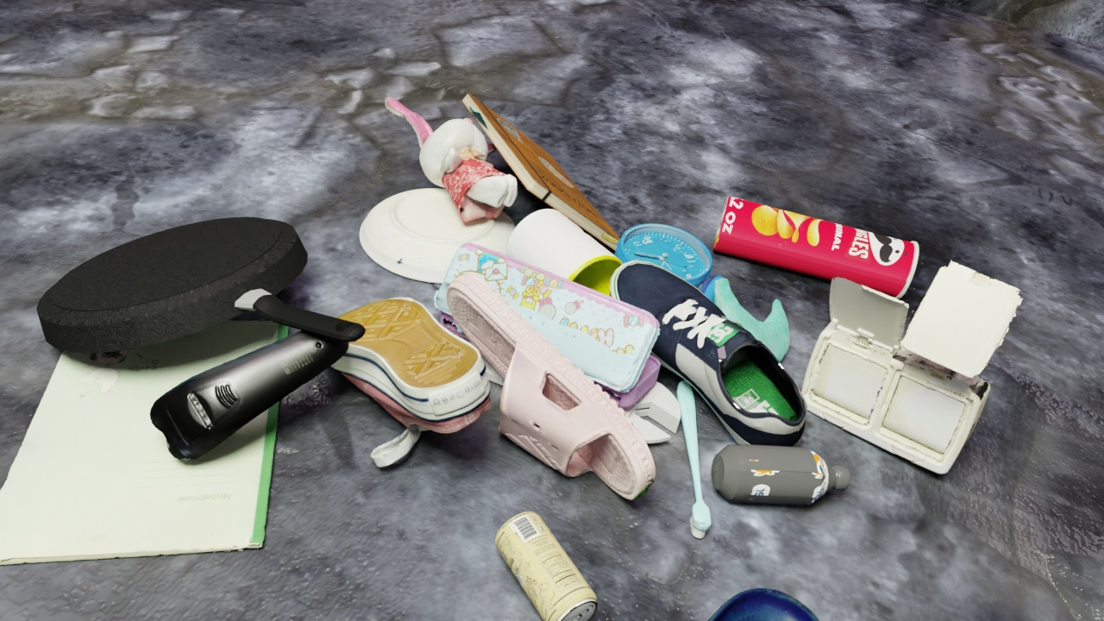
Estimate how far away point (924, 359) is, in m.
0.633
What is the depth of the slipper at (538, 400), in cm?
63.8
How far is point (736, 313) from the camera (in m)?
0.779
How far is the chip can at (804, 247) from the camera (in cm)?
93.5
